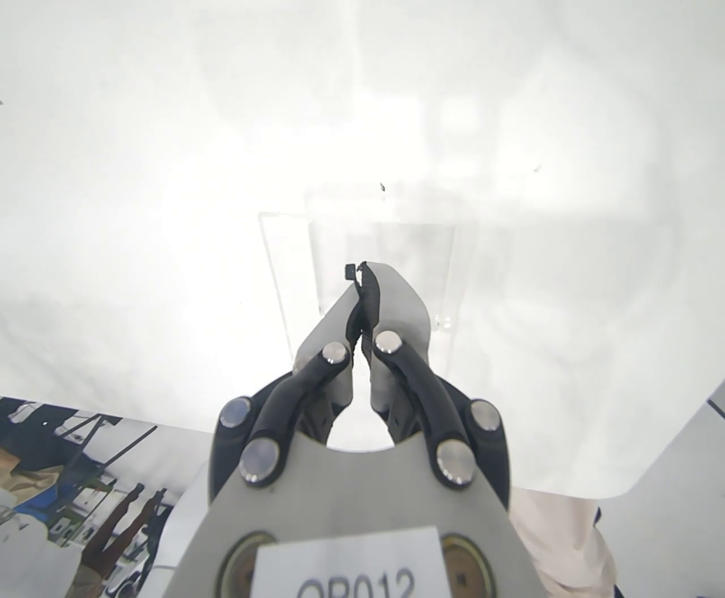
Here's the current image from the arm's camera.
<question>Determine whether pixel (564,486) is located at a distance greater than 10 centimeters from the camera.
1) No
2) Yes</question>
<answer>2) Yes</answer>
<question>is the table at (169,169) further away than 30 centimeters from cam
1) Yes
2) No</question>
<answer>2) No</answer>
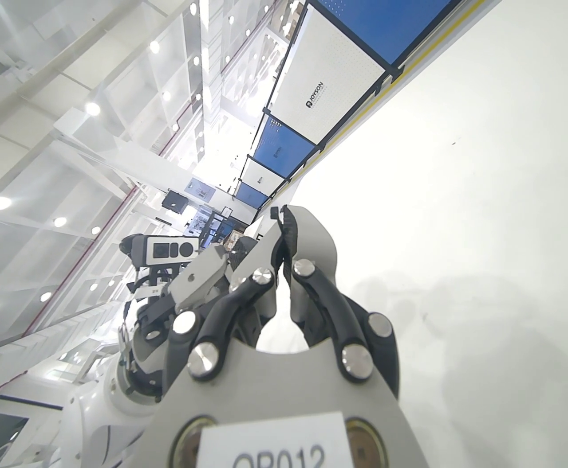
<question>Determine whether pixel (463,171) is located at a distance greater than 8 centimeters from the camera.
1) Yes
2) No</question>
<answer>1) Yes</answer>
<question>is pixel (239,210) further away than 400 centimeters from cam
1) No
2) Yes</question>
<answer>2) Yes</answer>
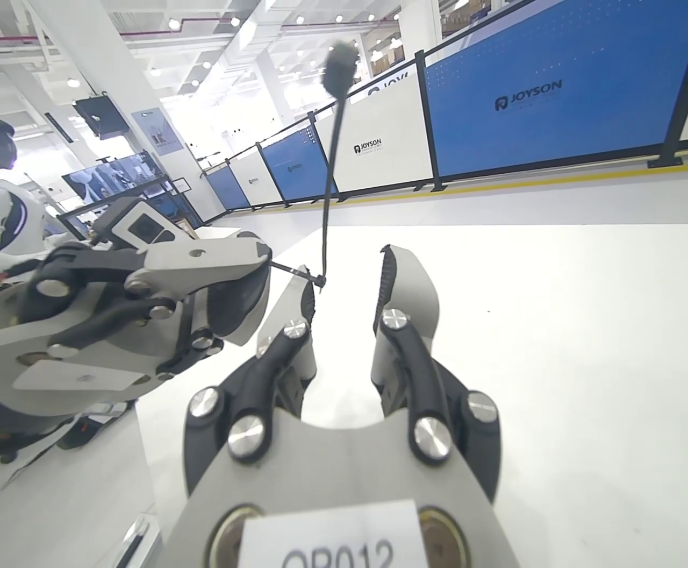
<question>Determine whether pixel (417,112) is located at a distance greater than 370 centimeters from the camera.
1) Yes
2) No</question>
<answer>2) No</answer>
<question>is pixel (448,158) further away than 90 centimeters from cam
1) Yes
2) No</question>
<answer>1) Yes</answer>
